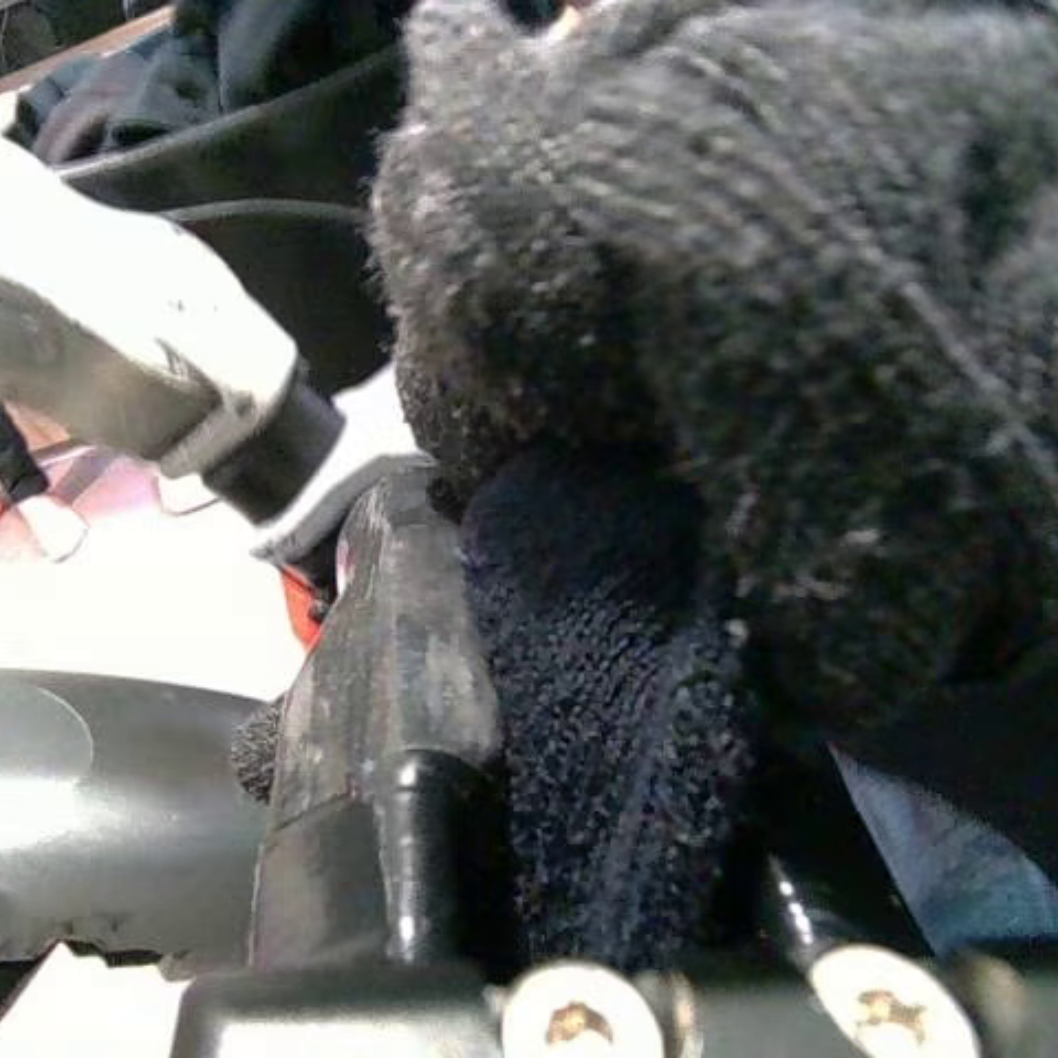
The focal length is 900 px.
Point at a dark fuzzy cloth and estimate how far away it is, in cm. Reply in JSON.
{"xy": [611, 649], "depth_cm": 5.6}
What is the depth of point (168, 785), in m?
0.278
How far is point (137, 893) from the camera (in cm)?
26.3
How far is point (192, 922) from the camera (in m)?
0.274
